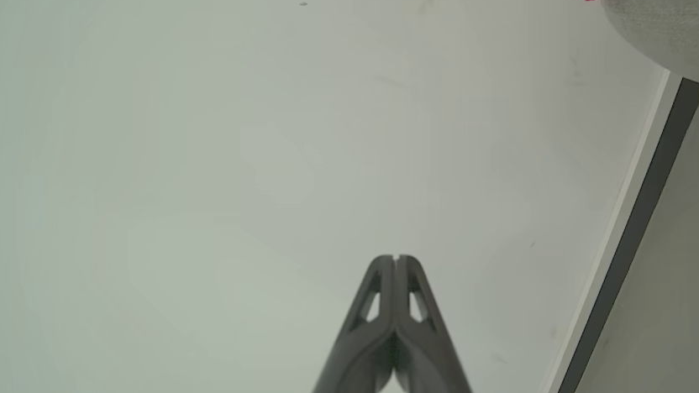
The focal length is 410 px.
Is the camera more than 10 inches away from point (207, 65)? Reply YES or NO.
YES
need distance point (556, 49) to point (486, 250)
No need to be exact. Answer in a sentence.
The vector from point (556, 49) to point (486, 250) has a length of 13 inches.
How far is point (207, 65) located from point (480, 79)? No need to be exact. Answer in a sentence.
The straight-line distance between point (207, 65) and point (480, 79) is 15 inches.
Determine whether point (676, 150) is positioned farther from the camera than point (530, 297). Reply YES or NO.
NO
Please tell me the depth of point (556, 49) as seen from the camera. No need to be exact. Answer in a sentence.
The depth at point (556, 49) is 22 inches.
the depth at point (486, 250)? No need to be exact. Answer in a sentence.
Looking through the camera, point (486, 250) is about 28 inches away.
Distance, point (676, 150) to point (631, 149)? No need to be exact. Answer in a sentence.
The 3D distance between point (676, 150) and point (631, 149) comes to 3 inches.
